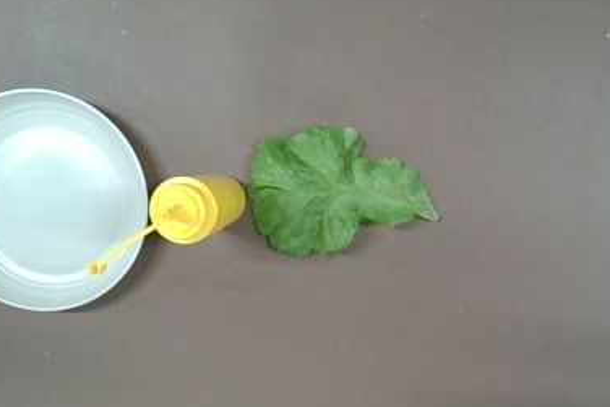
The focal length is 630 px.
Q: the depth at the lettuce leaf located at [315, 190]?
A: I'd say 56.5 centimeters.
Q: What would you say the width of the lettuce leaf located at [315, 190] is?
A: Around 14.2 centimeters across.
